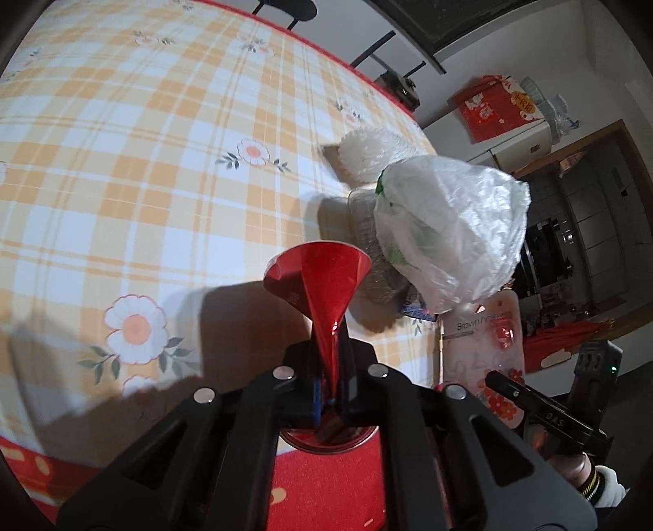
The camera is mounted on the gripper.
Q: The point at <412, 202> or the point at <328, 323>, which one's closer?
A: The point at <328, 323>
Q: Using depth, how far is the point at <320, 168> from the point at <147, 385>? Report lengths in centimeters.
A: About 23.8 cm
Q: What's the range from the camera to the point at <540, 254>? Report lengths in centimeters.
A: About 264.5 cm
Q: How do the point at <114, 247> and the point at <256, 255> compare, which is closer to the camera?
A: The point at <114, 247>
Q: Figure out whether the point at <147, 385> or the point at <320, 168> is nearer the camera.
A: The point at <147, 385>
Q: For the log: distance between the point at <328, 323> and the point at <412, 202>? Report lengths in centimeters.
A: About 12.4 cm
